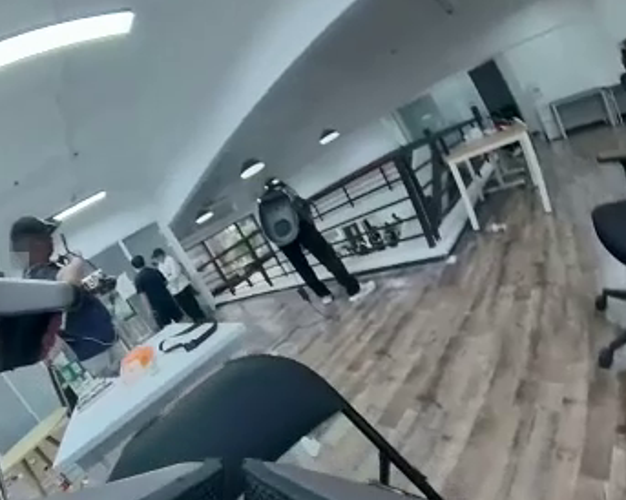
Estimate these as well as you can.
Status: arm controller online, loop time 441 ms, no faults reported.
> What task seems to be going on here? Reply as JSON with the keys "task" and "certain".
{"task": "unclear; no object is plainly being handled by the gripper", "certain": false}
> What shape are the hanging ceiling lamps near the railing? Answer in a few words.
Rounded, like domes
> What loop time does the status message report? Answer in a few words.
441 ms
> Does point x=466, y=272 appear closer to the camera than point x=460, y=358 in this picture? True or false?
False.
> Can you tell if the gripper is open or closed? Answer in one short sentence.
No, the dark parts at the bottom edge don't show clearly whether the gripper is open or closed.
